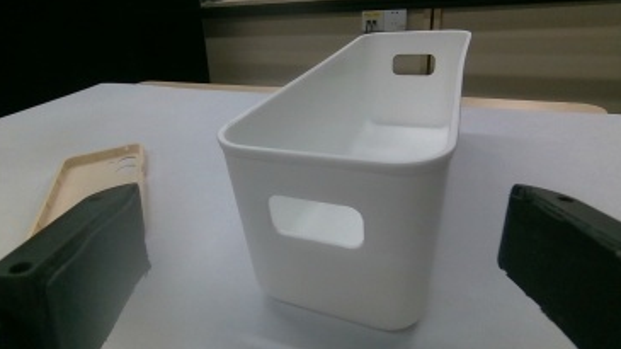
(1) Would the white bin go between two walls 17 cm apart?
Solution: yes
